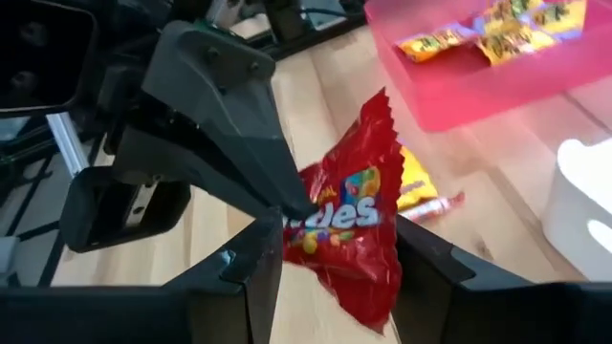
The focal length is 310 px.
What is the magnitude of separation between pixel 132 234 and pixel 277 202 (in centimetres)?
11.0

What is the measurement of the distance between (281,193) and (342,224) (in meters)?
0.026

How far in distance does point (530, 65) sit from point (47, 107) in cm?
32.5

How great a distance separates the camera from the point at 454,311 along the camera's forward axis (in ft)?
0.203

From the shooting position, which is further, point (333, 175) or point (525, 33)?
point (525, 33)

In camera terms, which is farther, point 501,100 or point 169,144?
point 501,100

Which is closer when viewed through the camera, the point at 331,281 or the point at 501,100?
the point at 331,281

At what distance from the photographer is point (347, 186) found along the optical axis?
0.101 metres

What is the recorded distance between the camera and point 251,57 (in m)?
0.131

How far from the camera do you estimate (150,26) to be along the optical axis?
12.9cm

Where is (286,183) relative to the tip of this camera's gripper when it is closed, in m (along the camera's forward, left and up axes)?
(0.005, 0.017, 0.014)

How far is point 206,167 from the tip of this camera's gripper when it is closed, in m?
0.055

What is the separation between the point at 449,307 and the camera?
6.4 cm

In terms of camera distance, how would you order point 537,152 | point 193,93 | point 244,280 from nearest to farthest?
1. point 244,280
2. point 193,93
3. point 537,152

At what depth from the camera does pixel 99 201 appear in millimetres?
148

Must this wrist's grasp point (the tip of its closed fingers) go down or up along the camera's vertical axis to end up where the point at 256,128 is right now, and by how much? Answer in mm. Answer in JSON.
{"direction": "up", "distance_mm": 35}

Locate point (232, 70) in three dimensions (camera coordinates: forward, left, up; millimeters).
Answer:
(128, 29, 41)

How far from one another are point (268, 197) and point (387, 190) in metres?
0.044

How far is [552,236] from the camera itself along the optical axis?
0.710 ft

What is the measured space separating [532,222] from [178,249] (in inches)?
12.85

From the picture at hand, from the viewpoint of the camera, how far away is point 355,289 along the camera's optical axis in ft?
0.291

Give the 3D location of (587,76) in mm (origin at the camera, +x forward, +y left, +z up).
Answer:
(279, -257, 85)

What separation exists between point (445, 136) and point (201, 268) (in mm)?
296

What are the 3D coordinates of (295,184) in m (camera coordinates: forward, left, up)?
(0.116, 0.003, -0.005)

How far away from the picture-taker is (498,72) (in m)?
0.256

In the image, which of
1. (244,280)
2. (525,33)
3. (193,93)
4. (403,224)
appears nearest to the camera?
(244,280)

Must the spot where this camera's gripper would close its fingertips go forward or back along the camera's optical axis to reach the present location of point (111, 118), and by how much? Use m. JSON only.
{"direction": "forward", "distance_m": 0.029}
